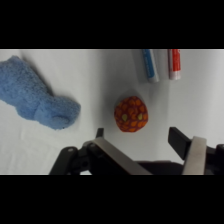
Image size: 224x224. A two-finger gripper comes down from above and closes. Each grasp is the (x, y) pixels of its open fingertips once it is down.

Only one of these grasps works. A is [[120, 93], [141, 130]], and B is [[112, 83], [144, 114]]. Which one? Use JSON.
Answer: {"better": "A", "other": "finger_hits_object"}

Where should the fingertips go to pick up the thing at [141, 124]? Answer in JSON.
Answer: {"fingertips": [[110, 121], [150, 103]]}

